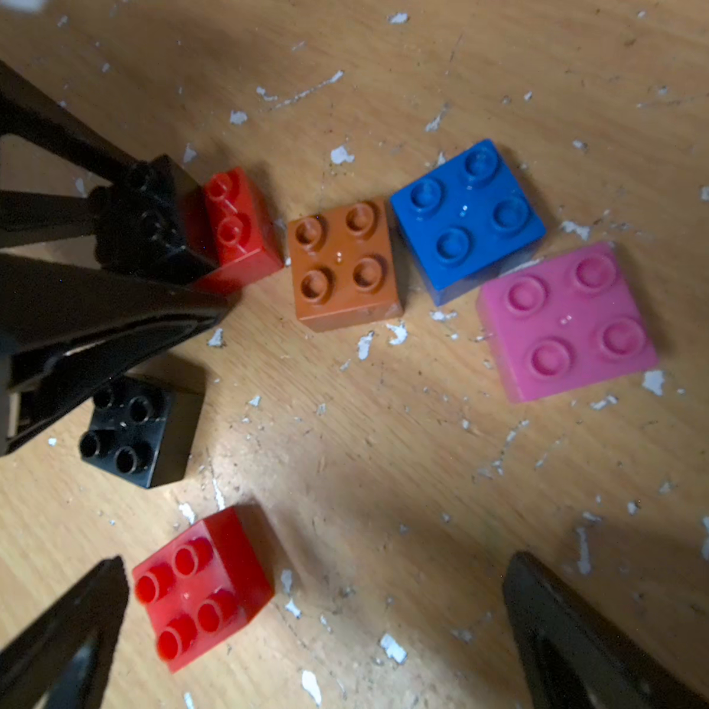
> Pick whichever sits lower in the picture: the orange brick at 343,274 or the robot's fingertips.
the robot's fingertips
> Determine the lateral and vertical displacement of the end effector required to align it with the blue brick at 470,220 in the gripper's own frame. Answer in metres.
right by 0.045 m and up by 0.069 m
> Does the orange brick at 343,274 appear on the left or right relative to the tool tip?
right
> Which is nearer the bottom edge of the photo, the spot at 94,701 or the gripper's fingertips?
the spot at 94,701
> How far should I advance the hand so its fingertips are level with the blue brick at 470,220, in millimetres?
roughly 52 mm
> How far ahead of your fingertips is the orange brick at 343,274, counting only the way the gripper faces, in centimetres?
roughly 5.5 cm
